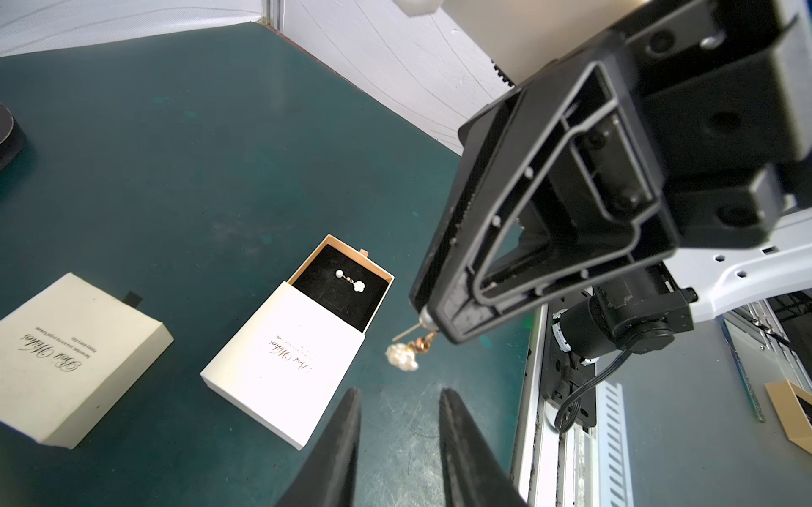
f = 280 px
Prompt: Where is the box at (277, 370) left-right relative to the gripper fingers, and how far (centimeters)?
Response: 9.6 cm left.

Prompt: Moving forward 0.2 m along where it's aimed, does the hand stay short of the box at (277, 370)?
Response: no

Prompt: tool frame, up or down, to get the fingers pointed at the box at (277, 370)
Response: Down.

